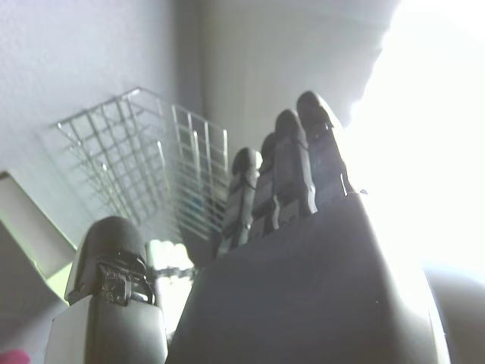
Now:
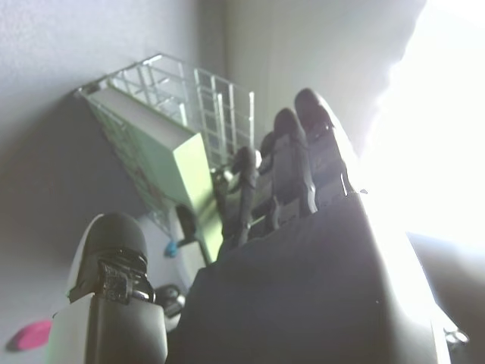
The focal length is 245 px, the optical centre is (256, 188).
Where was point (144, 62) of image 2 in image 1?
[123, 96]
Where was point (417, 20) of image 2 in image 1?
[371, 69]
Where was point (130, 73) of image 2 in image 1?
[109, 107]
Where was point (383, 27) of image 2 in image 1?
[342, 73]
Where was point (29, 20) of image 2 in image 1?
[13, 64]
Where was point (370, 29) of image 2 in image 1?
[332, 75]
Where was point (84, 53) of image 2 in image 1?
[65, 91]
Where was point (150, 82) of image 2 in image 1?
[128, 114]
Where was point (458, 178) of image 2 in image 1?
[412, 203]
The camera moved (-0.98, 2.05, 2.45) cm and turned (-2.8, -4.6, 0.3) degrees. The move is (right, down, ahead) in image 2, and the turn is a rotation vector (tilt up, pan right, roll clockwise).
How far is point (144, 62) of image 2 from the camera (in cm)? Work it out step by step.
Match in image 1: (123, 96)
Lens distortion: small
Corrected for the turn = (123, 96) rotated by (2.8, 4.6, -0.3) degrees = (145, 87)
Parallax in y = 87 - 62 = 25 px
Pixels from centre = 87 - 188 = -101 px
Depth = (focal length × move down - pixels from centre × move ahead) / parallax = (245 × 2.05 - (-101) × 2.45) / 25 = (502.25 - (-247.45)) / 25 = 749.7 / 25 = 30.0 cm
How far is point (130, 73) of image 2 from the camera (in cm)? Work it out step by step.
Match in image 1: (109, 107)
Lens distortion: small
Corrected for the turn = (109, 107) rotated by (2.8, 4.6, -0.3) degrees = (132, 98)
Parallax in y = 98 - 73 = 25 px
Pixels from centre = 98 - 188 = -90 px
Depth = (focal length × move down - pixels from centre × move ahead) / parallax = (245 × 2.05 - (-90) × 2.45) / 25 = (502.25 - (-220.5)) / 25 = 722.75 / 25 = 28.9 cm
